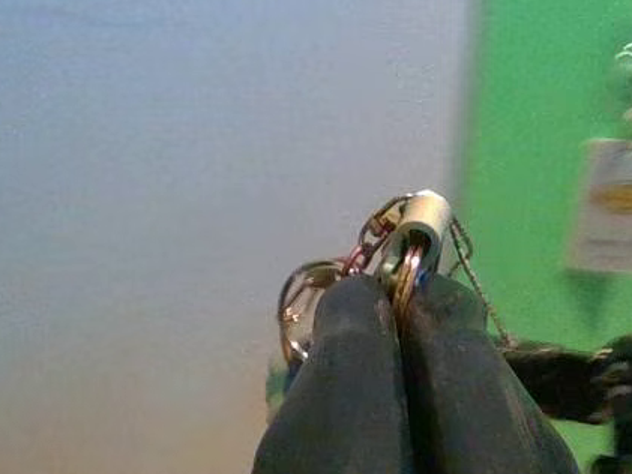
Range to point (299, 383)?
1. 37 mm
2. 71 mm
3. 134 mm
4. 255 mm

2

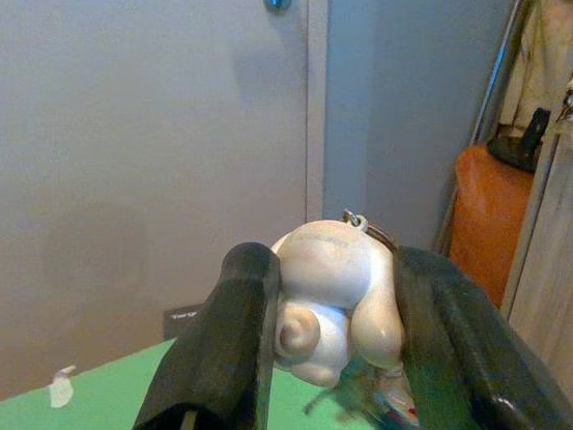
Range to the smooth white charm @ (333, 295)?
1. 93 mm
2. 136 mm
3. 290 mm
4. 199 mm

1

